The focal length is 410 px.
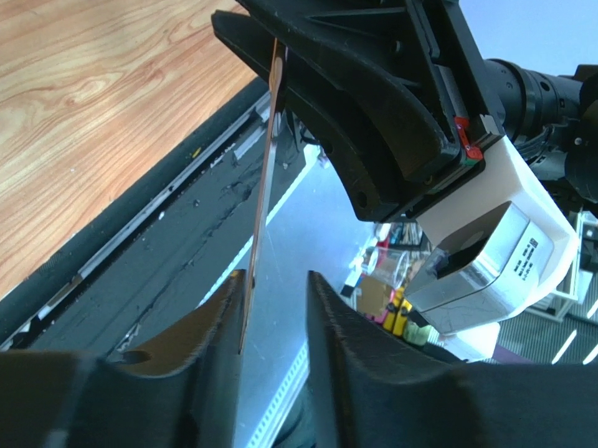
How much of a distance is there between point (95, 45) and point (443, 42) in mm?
200

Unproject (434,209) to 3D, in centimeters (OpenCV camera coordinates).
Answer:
(5.9, -0.6, 18.0)

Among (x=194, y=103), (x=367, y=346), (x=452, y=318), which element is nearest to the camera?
(x=367, y=346)

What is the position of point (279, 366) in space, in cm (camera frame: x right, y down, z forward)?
(-3.3, 23.3, 65.8)

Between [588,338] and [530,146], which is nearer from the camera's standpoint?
[530,146]

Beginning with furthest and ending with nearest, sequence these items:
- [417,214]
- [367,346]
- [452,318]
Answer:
[417,214]
[452,318]
[367,346]

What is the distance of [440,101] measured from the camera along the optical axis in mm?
158

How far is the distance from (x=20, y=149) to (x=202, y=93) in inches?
6.18

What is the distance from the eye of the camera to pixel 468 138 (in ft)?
0.525

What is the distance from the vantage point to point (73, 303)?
0.274 m

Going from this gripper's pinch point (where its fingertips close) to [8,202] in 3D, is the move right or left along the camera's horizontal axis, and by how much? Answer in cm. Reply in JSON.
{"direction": "left", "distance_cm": 15.6}

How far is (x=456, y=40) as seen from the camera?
0.559 ft

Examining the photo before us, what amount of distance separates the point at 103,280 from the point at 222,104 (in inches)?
7.23

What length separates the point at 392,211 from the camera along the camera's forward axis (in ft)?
0.628

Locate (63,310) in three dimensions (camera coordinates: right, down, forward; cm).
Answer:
(-16.3, 6.0, 26.9)

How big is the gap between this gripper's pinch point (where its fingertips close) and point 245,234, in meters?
0.304

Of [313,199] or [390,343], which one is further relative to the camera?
[313,199]

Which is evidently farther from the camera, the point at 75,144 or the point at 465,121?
the point at 75,144

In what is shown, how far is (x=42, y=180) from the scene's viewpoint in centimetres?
23.3

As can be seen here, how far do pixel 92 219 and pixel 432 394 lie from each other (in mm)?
281

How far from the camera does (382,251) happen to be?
0.929m

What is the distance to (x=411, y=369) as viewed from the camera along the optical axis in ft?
0.209

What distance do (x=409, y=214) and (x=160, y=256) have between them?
22.6 centimetres

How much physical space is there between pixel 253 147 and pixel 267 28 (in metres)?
0.255

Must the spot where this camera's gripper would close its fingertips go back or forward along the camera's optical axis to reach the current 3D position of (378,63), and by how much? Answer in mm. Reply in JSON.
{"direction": "forward", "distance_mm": 25}

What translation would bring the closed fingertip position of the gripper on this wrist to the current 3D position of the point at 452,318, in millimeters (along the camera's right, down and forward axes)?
(66, 15, 7)

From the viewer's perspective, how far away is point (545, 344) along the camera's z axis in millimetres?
3960
